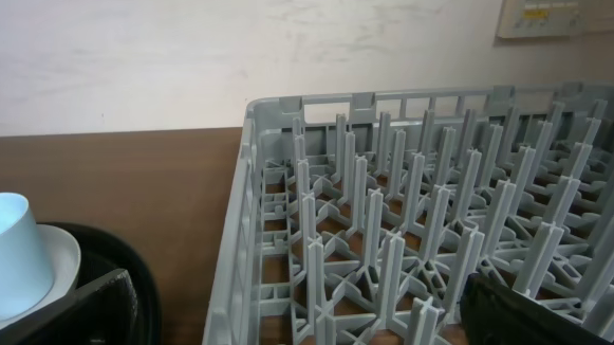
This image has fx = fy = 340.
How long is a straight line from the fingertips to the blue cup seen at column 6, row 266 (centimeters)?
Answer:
27.1 cm away.
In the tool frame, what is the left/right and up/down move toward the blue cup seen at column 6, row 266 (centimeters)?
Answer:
The gripper should go 21.7 cm left and 10.4 cm down.
